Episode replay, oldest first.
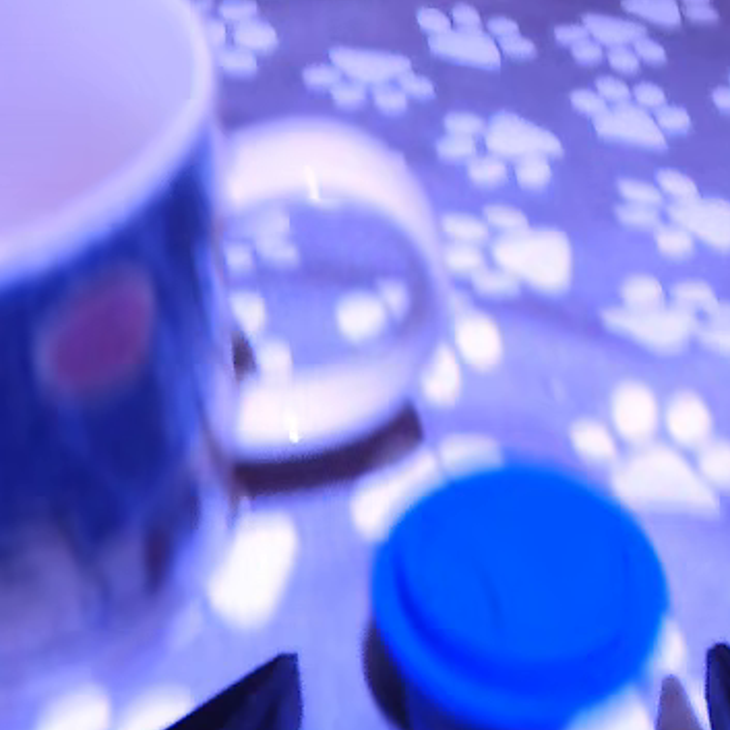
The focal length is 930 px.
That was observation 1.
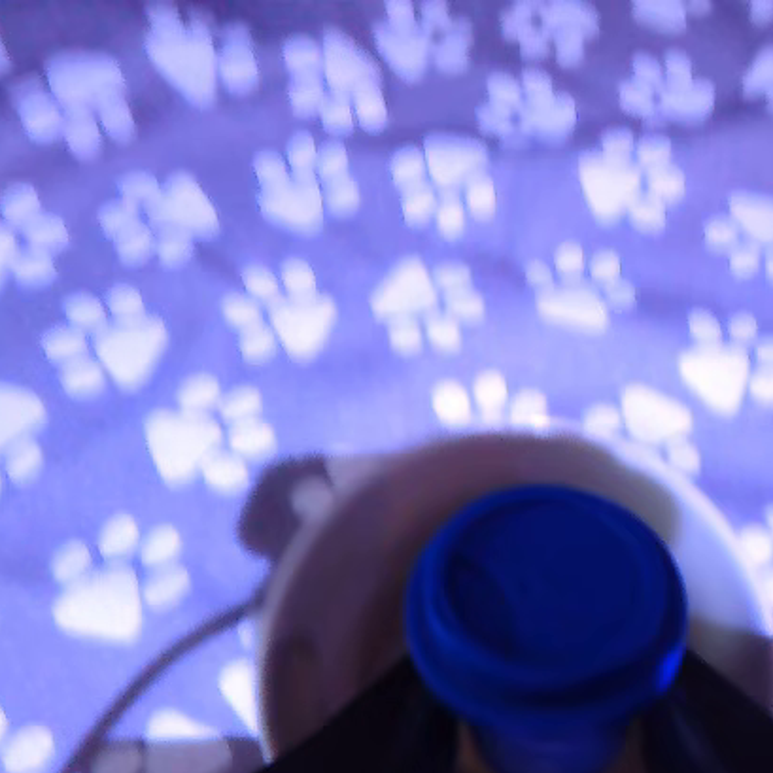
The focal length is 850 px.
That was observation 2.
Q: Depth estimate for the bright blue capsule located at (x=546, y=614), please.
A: 3.6 inches.
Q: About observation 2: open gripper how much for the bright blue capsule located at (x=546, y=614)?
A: 1.2 inches.
